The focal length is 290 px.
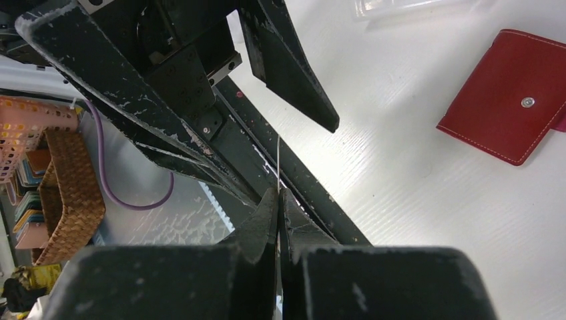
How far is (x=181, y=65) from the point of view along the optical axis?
0.534 feet

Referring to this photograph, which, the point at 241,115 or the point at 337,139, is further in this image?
the point at 241,115

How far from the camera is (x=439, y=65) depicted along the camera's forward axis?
30.4 centimetres

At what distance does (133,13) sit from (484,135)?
0.294 meters

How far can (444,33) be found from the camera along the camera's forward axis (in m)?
0.301

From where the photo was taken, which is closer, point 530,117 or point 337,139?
point 530,117

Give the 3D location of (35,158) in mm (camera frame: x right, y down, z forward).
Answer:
(-586, -7, 680)

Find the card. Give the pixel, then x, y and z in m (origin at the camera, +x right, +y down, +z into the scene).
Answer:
(278, 157), at (-0.004, -0.006, 0.405)

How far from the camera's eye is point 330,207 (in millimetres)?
371

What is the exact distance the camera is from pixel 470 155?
0.287m

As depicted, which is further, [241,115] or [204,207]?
[204,207]

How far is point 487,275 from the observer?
27.8 centimetres

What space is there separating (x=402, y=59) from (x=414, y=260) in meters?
0.340

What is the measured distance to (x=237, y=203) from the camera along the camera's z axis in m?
0.447

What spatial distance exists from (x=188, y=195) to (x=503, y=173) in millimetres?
450

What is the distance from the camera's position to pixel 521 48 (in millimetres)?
254

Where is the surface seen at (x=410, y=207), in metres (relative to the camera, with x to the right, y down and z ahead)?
(0.142, 0.051, 0.317)

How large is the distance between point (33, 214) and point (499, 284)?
83.1 centimetres
